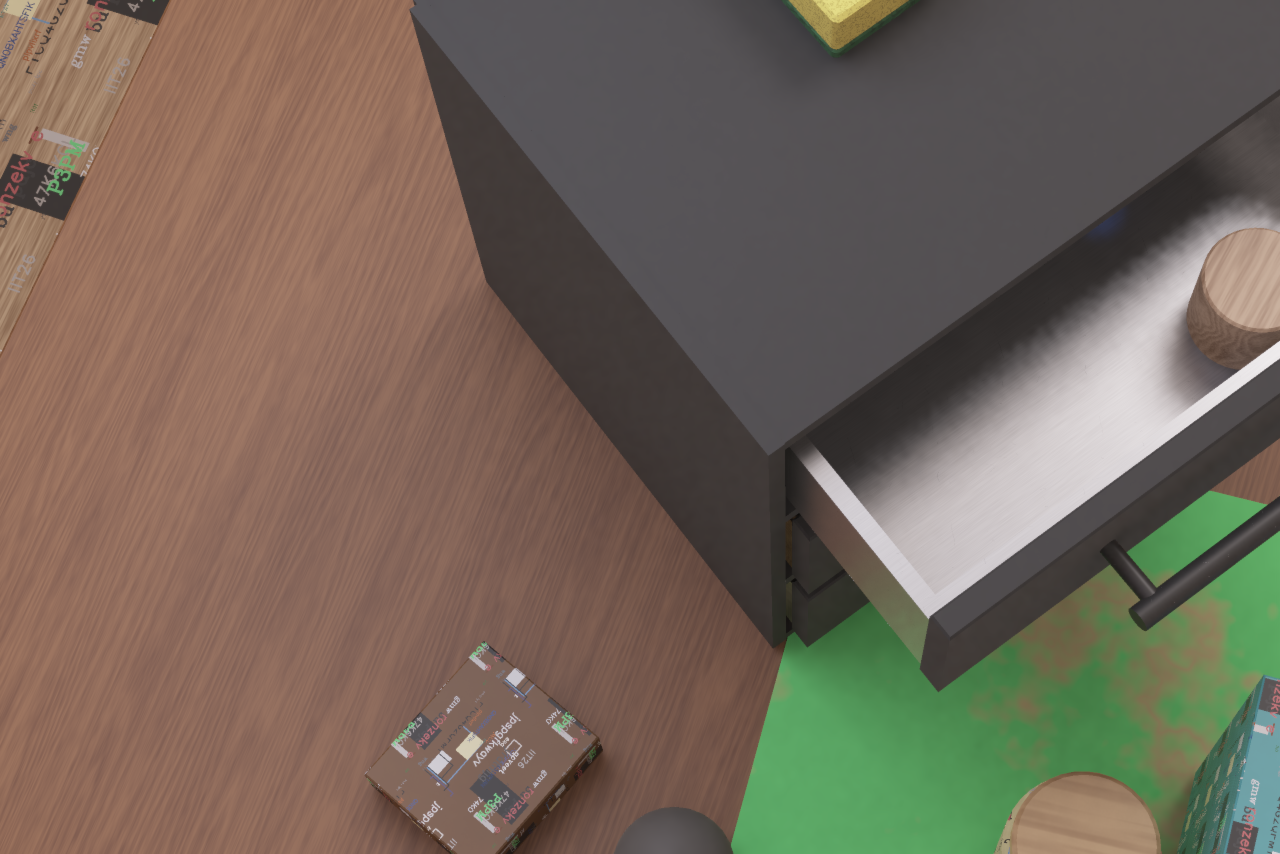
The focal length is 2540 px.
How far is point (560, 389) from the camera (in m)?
1.279
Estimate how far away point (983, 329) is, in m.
1.069
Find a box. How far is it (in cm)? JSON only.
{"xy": [484, 758], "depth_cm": 118.6}
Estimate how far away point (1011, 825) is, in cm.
107.9
